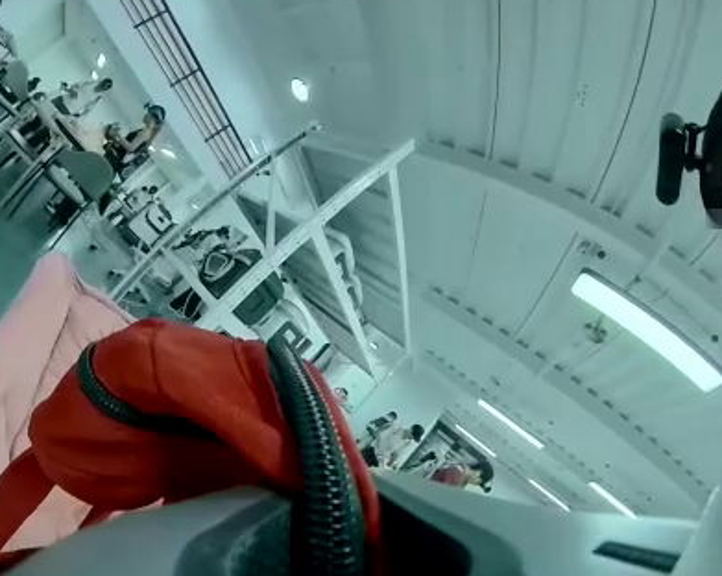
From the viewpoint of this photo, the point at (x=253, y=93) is 5.15 m away.
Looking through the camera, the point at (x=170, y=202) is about 4.89 m away.
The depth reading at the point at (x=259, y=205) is 1.11 m.
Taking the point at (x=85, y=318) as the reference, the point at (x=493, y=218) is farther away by 1.64 m.
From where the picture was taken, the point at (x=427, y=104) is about 1.79 m away.
